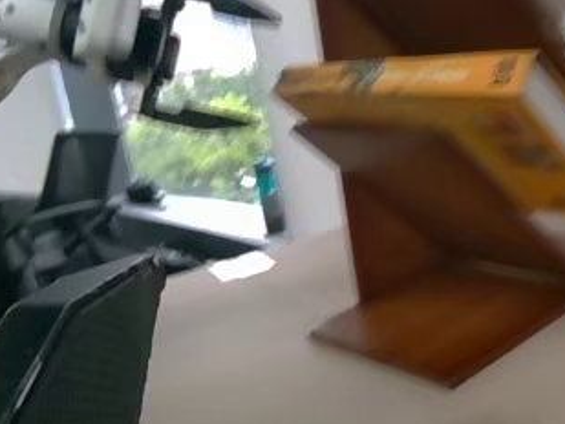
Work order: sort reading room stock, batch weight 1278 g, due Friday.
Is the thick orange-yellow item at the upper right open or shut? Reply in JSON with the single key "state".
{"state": "shut"}
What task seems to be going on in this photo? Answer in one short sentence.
A robot seems to be putting a book on a shelf or taking it off.
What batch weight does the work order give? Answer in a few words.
1278 g
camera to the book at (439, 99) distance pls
42.5 centimetres
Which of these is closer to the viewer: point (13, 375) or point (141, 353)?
point (13, 375)
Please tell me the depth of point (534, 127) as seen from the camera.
40.1 centimetres
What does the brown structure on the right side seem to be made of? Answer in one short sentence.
It seems to be made of wood.
